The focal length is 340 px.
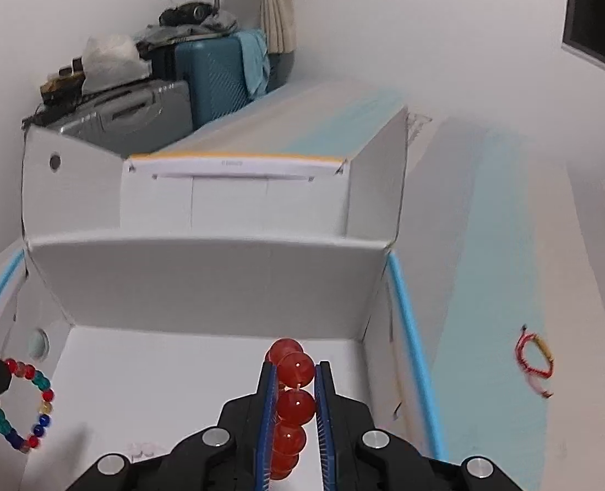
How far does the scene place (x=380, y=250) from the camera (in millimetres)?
258

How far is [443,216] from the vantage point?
565 mm

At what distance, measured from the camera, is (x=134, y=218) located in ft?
1.522

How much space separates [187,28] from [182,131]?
1.171ft

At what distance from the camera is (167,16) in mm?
844

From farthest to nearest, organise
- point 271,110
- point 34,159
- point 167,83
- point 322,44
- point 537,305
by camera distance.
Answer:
point 322,44
point 271,110
point 167,83
point 537,305
point 34,159

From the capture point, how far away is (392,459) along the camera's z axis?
6.2cm

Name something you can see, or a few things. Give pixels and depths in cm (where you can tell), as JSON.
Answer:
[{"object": "red bead bracelet", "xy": [292, 410]}, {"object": "box", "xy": [208, 262], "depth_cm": 26.5}, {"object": "striped bed sheet", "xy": [538, 262], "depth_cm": 48.2}]

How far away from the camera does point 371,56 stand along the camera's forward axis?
107.7 cm

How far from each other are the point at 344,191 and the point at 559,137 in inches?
38.04

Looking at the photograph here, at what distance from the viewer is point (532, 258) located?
1.603ft

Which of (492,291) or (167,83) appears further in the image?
(167,83)

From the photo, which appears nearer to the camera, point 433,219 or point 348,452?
point 348,452

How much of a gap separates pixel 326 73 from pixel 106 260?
1.181 meters

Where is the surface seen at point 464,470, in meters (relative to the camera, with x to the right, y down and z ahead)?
(0.036, 0.048, 0.055)

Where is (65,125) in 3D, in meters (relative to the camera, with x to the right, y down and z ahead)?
(-0.516, -0.286, 0.584)

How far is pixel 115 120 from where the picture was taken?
69.3 cm

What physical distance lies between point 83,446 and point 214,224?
33.6cm
